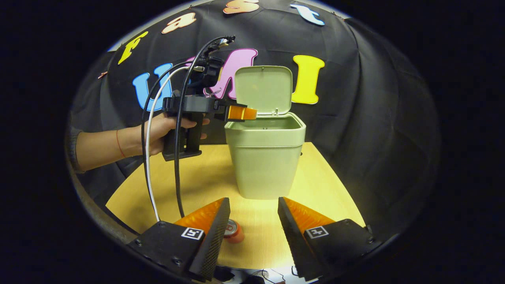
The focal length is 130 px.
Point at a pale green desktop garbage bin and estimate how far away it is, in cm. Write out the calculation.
Pixel: (265, 140)
Opposite edges: (225, 132), (305, 132)
Size in pixels = 305 - 225 = 80 px
True size: about 19.0 cm
Depth = focal length * true size / size in pixels = 130 * 19.0 / 80 = 30.9 cm
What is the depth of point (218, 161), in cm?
63.2
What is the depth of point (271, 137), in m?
0.281
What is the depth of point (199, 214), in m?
0.098
